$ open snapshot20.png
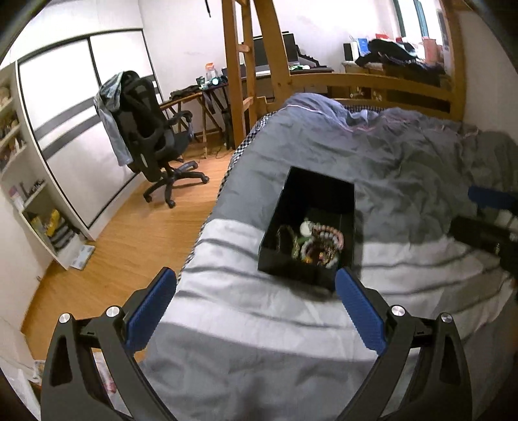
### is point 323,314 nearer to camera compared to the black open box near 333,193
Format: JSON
{"result": true}

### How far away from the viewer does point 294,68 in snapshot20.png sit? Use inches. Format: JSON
{"result_in": 56.1}

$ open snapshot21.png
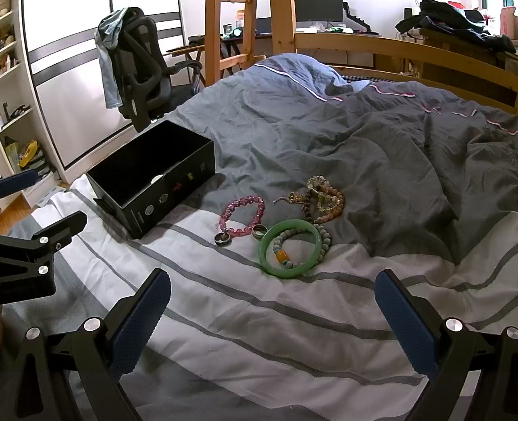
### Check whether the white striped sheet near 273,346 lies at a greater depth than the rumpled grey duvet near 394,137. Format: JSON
{"result": false}

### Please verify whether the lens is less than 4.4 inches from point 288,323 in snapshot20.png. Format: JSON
{"result": false}

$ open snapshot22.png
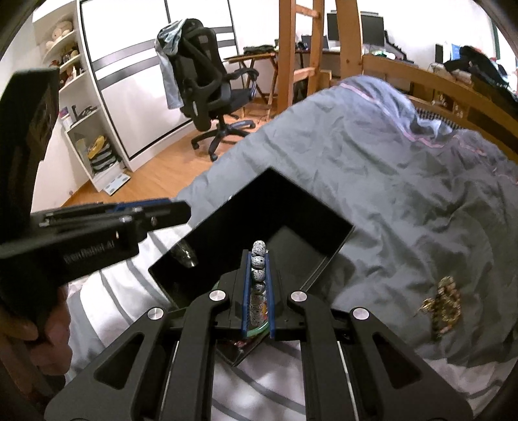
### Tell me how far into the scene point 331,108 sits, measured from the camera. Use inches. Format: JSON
{"result_in": 14.5}

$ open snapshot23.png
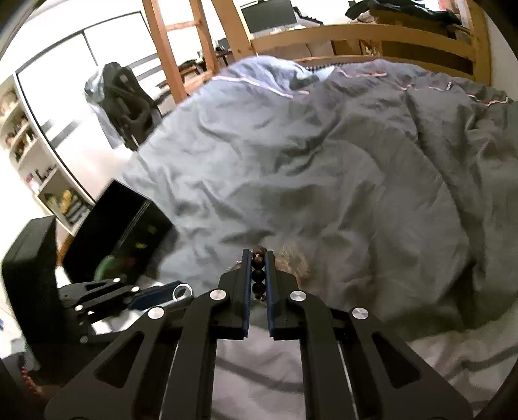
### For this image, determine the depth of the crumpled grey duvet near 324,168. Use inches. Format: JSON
{"result_in": 9.3}

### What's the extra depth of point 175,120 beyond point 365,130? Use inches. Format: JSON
{"result_in": 7.4}

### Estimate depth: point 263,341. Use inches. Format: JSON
{"result_in": 5.8}

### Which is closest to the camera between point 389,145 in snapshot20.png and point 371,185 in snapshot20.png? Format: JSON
{"result": "point 371,185 in snapshot20.png"}

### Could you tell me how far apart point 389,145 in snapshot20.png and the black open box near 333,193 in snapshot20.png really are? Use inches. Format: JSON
{"result_in": 12.4}

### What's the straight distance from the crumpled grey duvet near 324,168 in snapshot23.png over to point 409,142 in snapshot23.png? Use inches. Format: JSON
{"result_in": 4.5}

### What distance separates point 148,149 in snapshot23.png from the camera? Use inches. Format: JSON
{"result_in": 14.7}

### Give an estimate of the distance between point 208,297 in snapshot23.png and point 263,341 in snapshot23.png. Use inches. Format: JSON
{"result_in": 4.4}

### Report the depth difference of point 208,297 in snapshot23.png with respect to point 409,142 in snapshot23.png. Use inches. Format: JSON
{"result_in": -3.9}

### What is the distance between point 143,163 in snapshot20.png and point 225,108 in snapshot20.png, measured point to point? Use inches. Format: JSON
{"result_in": 41.2}

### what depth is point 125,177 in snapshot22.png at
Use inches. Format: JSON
{"result_in": 60.8}

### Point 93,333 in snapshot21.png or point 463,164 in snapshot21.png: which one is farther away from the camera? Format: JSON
{"result": "point 463,164 in snapshot21.png"}

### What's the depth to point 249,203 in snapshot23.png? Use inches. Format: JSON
{"result_in": 9.0}

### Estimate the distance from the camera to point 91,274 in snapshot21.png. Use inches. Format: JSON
{"result_in": 9.3}

